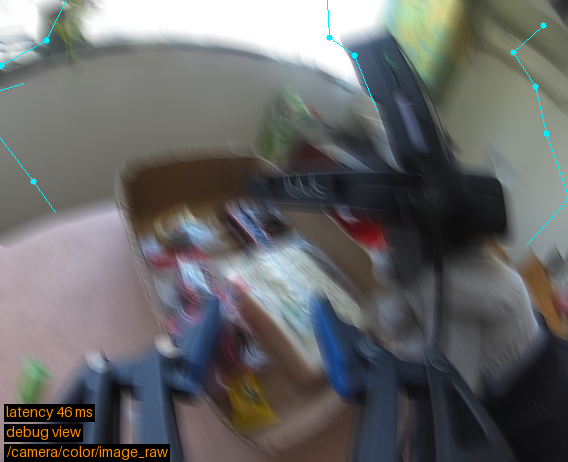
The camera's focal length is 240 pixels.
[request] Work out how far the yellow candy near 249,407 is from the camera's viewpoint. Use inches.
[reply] ~5.2 inches.
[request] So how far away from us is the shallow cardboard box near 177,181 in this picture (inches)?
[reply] ~10.0 inches.
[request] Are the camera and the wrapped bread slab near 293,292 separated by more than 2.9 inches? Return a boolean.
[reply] True
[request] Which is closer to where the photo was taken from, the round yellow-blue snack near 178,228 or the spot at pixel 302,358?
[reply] The spot at pixel 302,358.
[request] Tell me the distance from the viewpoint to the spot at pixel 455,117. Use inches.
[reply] ~61.0 inches.
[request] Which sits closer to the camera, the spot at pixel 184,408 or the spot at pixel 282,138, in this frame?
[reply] The spot at pixel 184,408.
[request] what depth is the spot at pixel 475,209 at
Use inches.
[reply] ~3.0 inches.
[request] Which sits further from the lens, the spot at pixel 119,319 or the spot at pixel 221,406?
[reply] The spot at pixel 119,319.
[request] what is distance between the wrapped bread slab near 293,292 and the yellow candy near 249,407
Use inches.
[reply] ~3.7 inches.
